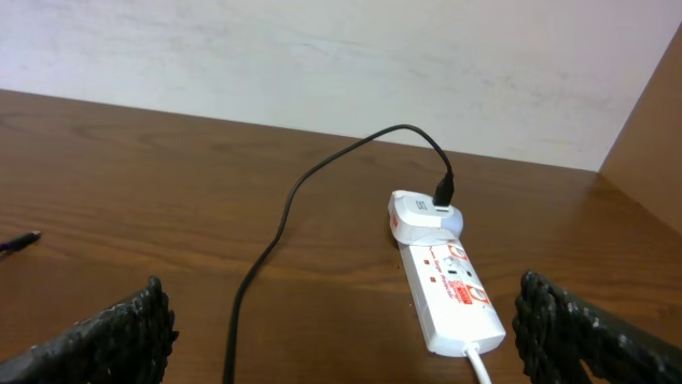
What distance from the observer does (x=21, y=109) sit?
21.19 inches

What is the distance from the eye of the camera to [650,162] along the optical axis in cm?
57.7

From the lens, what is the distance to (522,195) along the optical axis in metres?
0.53

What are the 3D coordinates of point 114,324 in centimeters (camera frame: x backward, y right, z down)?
(-7.3, -4.8, 2.8)

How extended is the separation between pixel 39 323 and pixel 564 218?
1.934ft

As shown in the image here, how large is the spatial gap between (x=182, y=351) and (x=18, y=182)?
30.8 centimetres

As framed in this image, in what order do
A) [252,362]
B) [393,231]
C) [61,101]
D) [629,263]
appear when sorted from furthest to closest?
1. [61,101]
2. [629,263]
3. [393,231]
4. [252,362]

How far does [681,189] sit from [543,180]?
17.9 cm

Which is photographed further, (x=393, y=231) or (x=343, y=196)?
(x=343, y=196)

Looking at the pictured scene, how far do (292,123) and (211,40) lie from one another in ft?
0.59

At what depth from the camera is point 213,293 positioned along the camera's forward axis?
0.30m

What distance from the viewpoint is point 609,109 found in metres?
0.61

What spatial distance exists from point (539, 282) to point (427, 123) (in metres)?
0.56

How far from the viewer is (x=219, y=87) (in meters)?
0.57

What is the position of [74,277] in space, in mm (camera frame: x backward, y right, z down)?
(-288, -223, 72)

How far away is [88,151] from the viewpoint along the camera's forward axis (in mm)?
461

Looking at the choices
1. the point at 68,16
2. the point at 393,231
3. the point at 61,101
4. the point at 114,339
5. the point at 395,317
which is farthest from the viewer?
the point at 61,101

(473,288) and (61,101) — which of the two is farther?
(61,101)

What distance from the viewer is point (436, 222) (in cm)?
34.2

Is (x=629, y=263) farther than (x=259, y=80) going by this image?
No

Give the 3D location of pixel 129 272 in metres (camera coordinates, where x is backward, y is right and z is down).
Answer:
(-0.302, -0.185, 0.070)

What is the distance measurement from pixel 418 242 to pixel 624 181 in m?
0.51

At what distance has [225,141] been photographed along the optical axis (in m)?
0.54
